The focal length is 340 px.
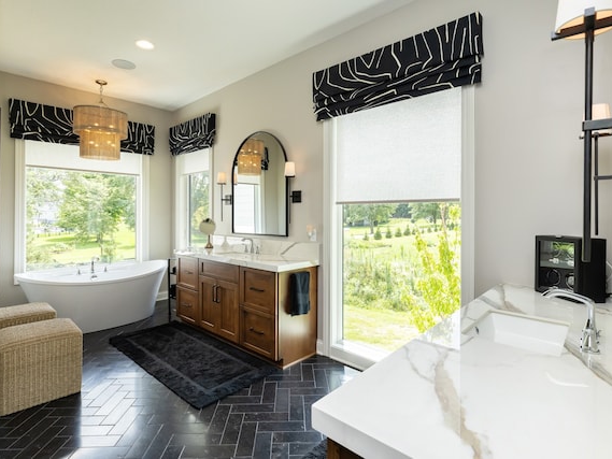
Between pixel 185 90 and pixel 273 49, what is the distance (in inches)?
68.6

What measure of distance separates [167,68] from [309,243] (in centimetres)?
258

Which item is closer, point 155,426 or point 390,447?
point 390,447

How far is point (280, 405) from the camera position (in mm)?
2453

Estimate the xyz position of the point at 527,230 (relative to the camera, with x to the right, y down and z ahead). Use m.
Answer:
(1.38, 0.01, 2.14)

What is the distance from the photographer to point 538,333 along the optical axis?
1.50 m

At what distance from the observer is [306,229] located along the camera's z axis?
345 cm

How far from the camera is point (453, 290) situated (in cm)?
258

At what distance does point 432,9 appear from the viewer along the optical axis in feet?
8.32

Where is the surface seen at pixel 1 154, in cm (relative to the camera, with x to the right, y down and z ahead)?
(-355, -88, 402)

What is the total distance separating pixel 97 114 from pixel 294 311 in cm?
278

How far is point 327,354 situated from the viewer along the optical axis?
10.7 feet

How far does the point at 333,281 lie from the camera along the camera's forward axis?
3.23m

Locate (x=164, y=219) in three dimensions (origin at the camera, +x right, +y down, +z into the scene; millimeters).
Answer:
(-2257, -153, 5473)

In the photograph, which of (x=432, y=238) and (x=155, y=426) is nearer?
(x=155, y=426)

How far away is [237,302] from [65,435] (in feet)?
5.20

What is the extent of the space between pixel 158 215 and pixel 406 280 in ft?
13.4

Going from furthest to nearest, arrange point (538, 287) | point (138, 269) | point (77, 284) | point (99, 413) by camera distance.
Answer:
point (138, 269), point (77, 284), point (99, 413), point (538, 287)

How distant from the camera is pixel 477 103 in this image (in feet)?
7.64

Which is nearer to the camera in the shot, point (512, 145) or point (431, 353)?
point (431, 353)

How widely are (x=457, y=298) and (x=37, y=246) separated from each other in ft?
16.2

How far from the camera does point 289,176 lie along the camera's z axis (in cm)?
354

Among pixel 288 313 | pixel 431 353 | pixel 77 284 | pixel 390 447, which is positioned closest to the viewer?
pixel 390 447
